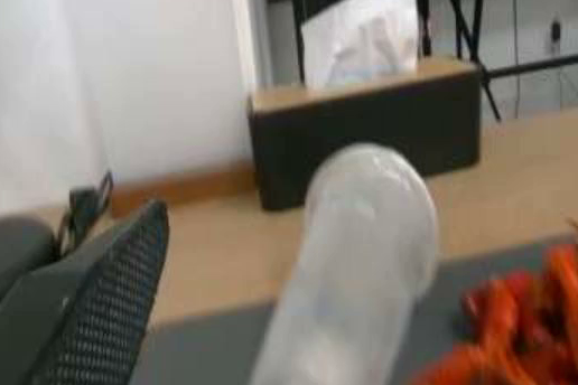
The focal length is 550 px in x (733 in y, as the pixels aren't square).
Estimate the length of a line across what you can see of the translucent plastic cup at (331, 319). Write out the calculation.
Real size ≈ 7.5 cm
Opposite edges: (277, 302), (402, 342)
Size in pixels = √((402 − 277)² + (342 − 302)²) = 131 px
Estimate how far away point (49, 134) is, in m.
0.595
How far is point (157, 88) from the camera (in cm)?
56.0
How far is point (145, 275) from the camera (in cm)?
10.8
